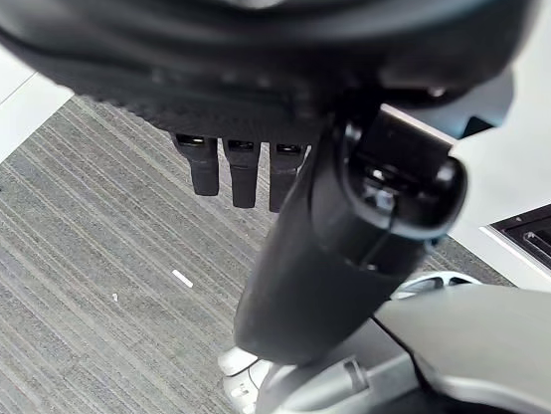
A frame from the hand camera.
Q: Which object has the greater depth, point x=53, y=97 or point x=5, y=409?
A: Point x=53, y=97.
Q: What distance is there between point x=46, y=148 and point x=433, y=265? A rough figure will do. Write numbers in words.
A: Eighty-five centimetres.
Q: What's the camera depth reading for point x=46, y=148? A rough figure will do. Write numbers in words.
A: Sixty-seven centimetres.
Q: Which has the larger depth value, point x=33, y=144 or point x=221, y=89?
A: Point x=33, y=144.
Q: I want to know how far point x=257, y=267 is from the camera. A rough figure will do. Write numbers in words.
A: Eight centimetres.
